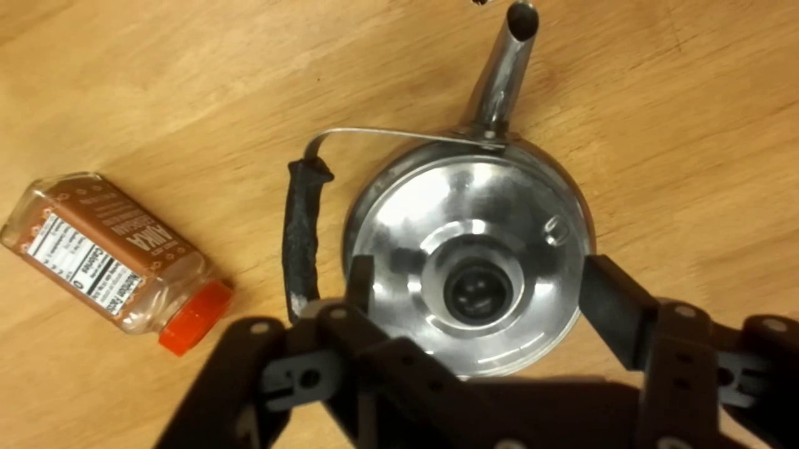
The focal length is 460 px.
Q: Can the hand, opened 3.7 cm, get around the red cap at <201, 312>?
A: yes
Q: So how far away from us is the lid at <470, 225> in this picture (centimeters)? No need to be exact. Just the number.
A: 16
